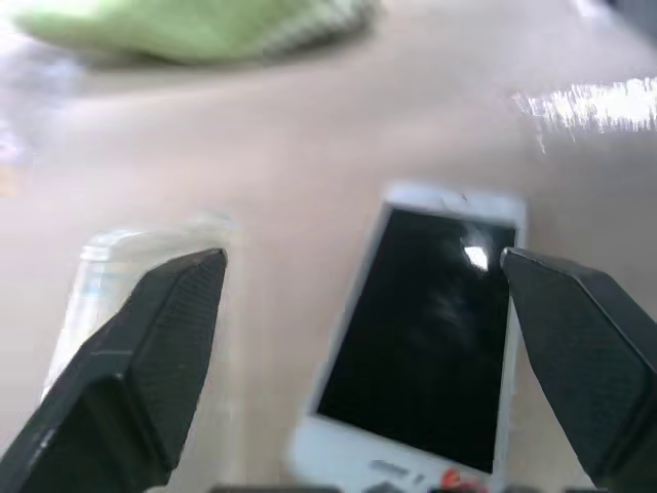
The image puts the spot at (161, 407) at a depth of 0.066 m.
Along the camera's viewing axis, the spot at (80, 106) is 0.249 m out.
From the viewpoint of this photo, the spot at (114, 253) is 0.170 m away.
